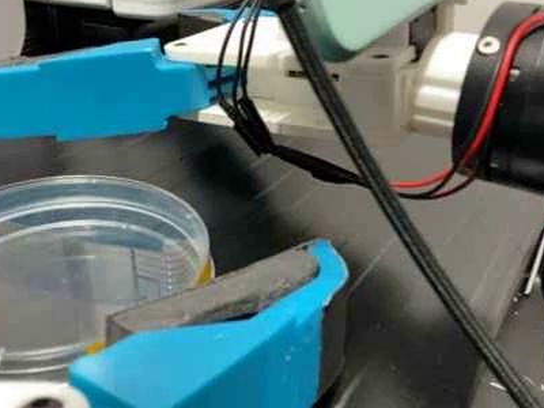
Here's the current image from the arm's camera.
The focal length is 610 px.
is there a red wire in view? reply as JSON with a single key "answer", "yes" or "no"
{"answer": "yes"}

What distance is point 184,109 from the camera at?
Roughly 228 millimetres.

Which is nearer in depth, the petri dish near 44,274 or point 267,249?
The petri dish near 44,274.

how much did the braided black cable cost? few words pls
Can't tell from the photo.

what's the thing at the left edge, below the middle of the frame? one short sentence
It's a clear round petri dish.

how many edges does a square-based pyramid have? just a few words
Eight edges.

